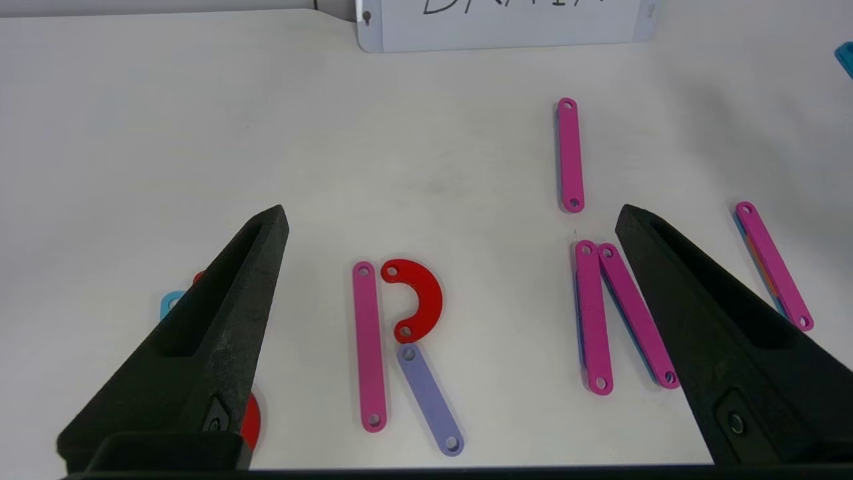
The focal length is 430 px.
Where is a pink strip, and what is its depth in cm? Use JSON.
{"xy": [792, 302], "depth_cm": 38.7}
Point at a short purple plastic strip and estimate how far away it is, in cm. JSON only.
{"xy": [635, 311], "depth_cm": 36.7}
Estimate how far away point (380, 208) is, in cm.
38.4
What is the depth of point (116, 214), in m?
0.35
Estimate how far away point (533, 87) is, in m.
0.47
